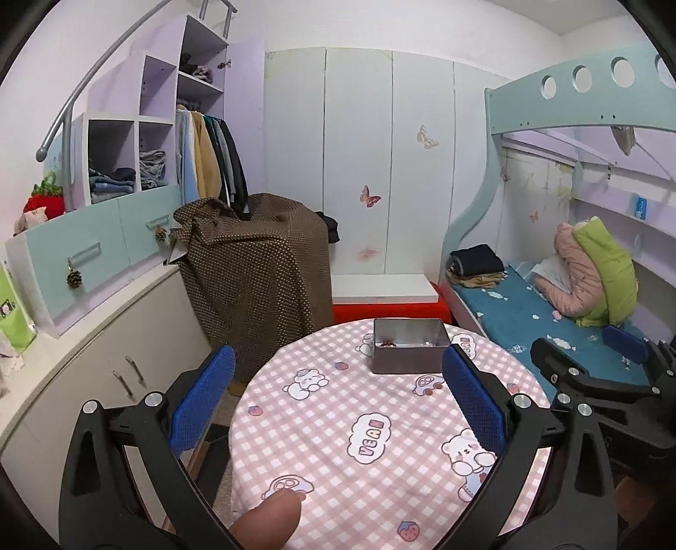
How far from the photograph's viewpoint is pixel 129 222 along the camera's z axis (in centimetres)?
65.3

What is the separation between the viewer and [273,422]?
1.165ft

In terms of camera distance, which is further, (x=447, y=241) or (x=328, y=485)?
(x=447, y=241)

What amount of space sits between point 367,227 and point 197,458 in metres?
1.552

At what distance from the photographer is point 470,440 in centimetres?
29.9

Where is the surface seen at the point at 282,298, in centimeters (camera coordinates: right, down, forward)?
(-19.0, 8.9, 86.8)

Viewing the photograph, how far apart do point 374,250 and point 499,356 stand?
3.950 feet

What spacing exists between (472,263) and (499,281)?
273 mm

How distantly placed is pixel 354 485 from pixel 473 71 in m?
1.985

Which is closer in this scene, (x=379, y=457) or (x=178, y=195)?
(x=379, y=457)

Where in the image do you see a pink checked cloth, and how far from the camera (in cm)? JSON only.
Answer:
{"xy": [380, 444], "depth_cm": 31.7}

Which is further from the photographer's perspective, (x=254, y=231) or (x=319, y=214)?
(x=319, y=214)

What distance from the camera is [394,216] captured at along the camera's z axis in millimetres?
1537

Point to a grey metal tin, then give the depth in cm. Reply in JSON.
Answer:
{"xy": [409, 351], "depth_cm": 43.3}

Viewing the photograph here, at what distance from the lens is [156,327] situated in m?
0.699

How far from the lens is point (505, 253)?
1.572 metres

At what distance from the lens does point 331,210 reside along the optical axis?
1.533m

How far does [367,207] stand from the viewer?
4.998ft

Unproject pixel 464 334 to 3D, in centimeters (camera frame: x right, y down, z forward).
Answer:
(29.8, 14.7, 55.4)
